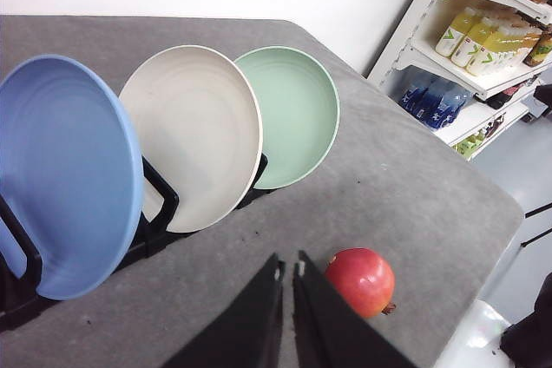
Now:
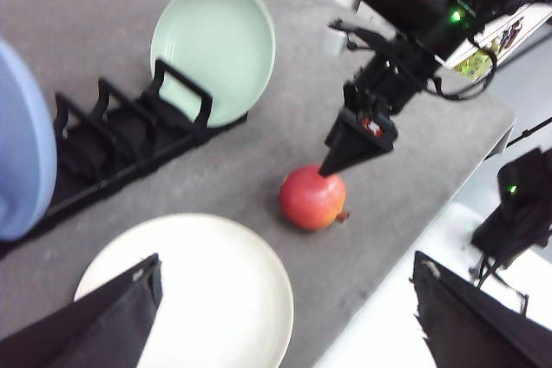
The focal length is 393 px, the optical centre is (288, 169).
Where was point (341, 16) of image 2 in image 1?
[367, 91]
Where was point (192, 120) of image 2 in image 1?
hidden
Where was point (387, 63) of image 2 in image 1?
moved
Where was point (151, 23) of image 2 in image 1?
hidden
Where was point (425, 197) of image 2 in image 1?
[455, 292]
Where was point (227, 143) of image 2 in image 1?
[268, 208]
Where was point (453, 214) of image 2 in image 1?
[482, 314]
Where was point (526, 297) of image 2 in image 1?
out of view
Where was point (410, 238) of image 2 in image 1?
[445, 336]
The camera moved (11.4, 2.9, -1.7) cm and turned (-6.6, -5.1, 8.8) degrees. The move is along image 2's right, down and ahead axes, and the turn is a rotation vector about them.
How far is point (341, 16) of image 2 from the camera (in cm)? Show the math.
Same point in image 1: (367, 91)
Lens distortion: small
Without the rotation = (367, 91) rotated by (6.6, 5.1, -8.8) degrees = (390, 26)
Disparity in x = 390 - 341 = 49 px
Pixels from centre = 390 - 288 = 102 px
Depth = (focal length * move right - pixels from centre * move ahead) / disparity = (393 * 11.4 - 102 * (-1.7)) / 49 = (4480.2 - (-173.4)) / 49 = 4653.6 / 49 = 95.0 cm
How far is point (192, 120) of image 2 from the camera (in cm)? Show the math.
Same point in image 1: hidden, so can't triangulate
Depth: about 55.7 cm
